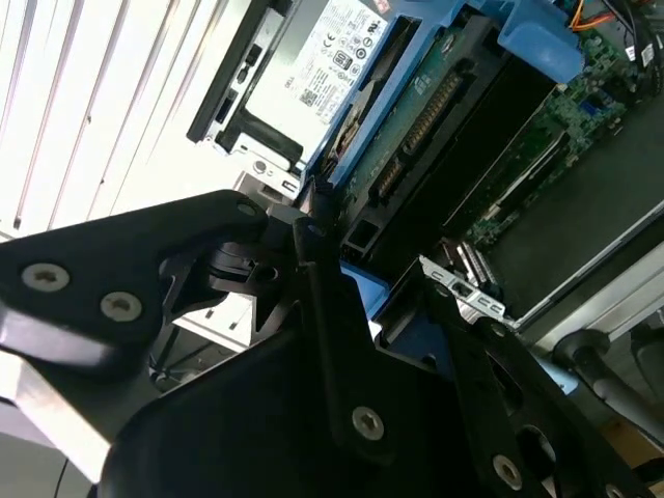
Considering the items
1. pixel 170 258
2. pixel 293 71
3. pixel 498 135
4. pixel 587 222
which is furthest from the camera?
pixel 587 222

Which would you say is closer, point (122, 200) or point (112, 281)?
point (112, 281)

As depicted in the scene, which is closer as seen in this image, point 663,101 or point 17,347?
point 17,347

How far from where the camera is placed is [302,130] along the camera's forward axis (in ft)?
1.009

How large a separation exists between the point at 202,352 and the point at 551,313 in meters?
1.605

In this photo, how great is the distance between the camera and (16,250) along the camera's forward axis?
0.067 meters

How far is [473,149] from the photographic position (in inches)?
4.42

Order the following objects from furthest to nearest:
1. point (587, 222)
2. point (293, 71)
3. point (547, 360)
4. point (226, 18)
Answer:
point (547, 360) > point (587, 222) > point (293, 71) > point (226, 18)

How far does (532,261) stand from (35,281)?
1.469 ft

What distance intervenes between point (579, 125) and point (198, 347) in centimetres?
157.1

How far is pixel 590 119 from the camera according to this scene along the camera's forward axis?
1.421 ft

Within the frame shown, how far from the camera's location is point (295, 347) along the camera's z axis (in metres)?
0.081

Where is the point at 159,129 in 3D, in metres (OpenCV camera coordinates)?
(-0.197, -0.136, 0.472)

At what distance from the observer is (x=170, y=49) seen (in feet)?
1.402

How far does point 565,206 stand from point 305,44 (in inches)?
12.64

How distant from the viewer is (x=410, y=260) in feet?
0.424

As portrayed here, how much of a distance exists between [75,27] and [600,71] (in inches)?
21.08

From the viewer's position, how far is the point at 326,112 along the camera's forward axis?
0.300m

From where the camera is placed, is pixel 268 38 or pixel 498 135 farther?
pixel 268 38

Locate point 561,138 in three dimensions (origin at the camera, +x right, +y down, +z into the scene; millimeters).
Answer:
(214, -101, 378)

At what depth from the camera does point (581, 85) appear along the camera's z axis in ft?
1.363

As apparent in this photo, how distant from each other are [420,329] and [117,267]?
0.250 ft

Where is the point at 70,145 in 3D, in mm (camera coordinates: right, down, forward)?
(-310, -121, 485)
